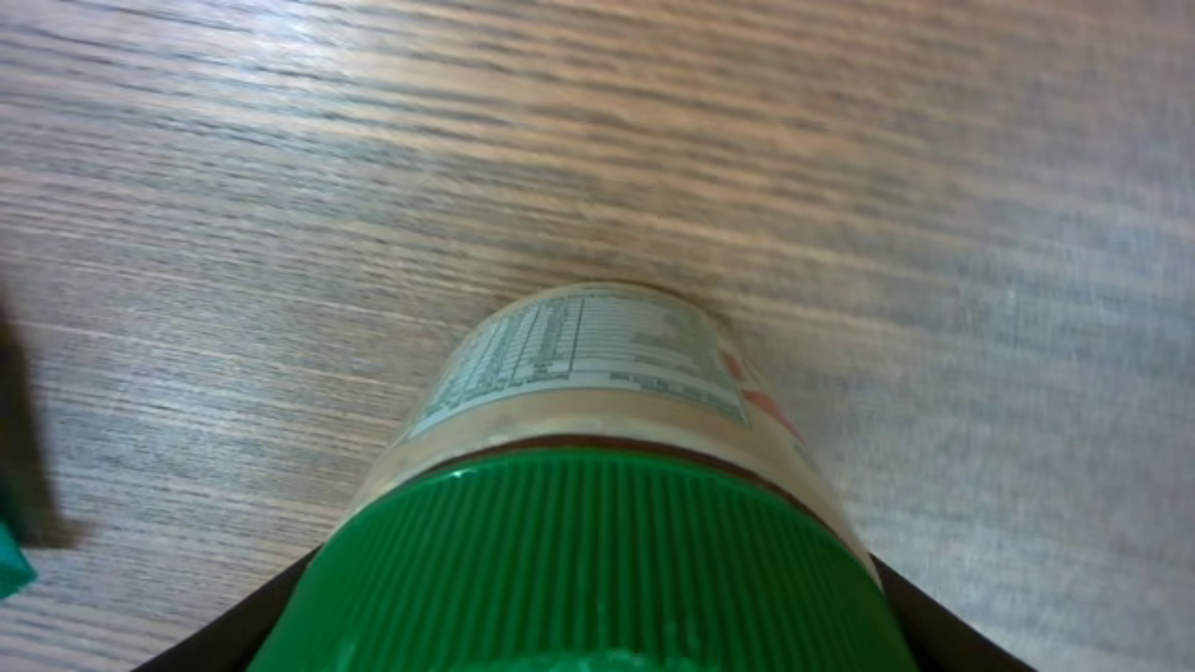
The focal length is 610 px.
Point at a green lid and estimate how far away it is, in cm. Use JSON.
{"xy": [562, 559], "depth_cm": 5.2}
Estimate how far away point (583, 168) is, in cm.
10.6
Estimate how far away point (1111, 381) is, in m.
0.114
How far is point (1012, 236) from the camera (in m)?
0.106
